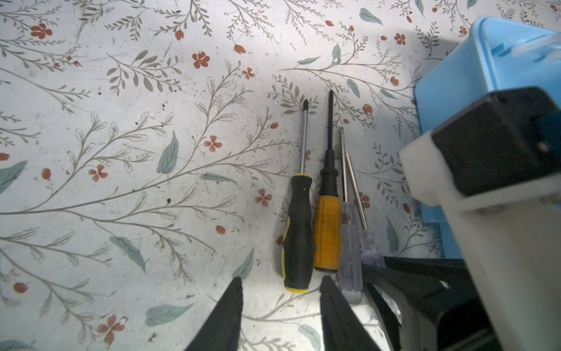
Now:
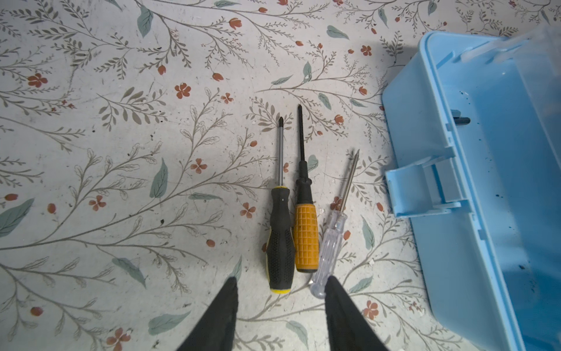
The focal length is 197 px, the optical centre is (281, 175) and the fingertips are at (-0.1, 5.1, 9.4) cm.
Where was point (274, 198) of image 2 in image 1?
[295, 187]
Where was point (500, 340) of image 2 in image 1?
out of view
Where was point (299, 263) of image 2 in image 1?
[319, 261]
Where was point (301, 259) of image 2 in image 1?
[321, 256]
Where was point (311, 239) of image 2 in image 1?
[333, 235]
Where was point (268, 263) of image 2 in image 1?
[285, 258]
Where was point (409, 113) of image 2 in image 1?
[450, 107]
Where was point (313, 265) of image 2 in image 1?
[334, 265]
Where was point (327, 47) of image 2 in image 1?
[358, 31]
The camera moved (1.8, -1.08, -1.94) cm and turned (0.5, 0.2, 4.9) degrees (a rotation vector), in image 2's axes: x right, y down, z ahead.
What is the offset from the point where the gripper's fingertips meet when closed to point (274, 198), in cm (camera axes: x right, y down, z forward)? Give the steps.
Match in image 1: (295, 187)
Lens distortion: small
Corrected for the turn = (295, 187) rotated by (-0.5, -0.2, -4.9) degrees = (295, 188)
Disparity in x = 295 - 274 = 21 px
Pixels from centre = 295 - 281 = 14 px
Depth = (focal length × move right - pixels from centre × move ahead) / disparity = (197 × 1.8 - 14 × (-1.94)) / 21 = (354.6 - (-27.16)) / 21 = 381.76 / 21 = 18.2 cm
Right of the camera = (x - centre x) × depth / focal length = (274 - 281) × 18.2 / 197 = -0.6 cm
Down from the camera = (y - centre y) × depth / focal length = (198 - 175) × 18.2 / 197 = 2.1 cm
Offset = (right, down, depth) - fingertips = (-0.6, 2.1, 18.2) - (-0.1, 5.1, 9.4) = (-0.5, -3.0, 8.8) cm
Between the fingers? no
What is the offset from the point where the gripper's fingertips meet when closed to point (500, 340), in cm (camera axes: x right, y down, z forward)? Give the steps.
Match in image 1: out of view, so can't triangulate
Depth by eye ≈ 13.5 cm
Right of the camera ≈ 15.1 cm
Down from the camera ≈ 10.6 cm
Offset = (right, down, depth) - fingertips = (15.1, 10.6, 13.5) - (-0.1, 5.1, 9.4) = (15.2, 5.5, 4.1) cm
Between the fingers? no
